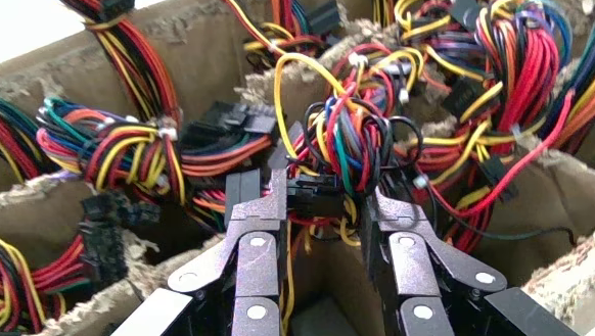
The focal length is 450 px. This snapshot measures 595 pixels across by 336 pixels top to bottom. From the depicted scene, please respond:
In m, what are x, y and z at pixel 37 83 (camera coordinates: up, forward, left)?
(0.047, 0.244, 0.144)

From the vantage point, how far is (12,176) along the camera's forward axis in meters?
0.265

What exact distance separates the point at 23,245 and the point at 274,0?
195mm

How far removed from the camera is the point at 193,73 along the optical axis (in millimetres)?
298

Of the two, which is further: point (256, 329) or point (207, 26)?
point (207, 26)

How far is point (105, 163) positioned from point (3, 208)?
0.056m

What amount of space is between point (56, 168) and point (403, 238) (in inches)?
8.88

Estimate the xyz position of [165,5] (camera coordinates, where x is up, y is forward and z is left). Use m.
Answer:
(0.097, 0.266, 0.079)

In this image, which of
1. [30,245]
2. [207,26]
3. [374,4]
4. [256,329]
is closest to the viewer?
[256,329]

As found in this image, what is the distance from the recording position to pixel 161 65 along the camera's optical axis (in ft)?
0.905

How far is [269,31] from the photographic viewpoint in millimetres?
281

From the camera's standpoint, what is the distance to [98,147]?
177mm

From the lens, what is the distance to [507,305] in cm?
8.6

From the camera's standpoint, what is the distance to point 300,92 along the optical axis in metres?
0.248

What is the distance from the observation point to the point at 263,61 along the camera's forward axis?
0.279 m

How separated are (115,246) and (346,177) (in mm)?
99

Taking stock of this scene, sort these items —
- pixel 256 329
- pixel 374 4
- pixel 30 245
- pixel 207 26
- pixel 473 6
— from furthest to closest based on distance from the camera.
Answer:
pixel 374 4 → pixel 207 26 → pixel 473 6 → pixel 30 245 → pixel 256 329

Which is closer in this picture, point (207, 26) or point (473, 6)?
point (473, 6)

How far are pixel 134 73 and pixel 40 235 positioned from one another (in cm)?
11.0

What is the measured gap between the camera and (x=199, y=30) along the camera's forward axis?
284mm

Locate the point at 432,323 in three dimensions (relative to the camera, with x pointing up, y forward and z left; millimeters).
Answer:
(-29, 82, -25)

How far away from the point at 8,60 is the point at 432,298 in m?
0.250
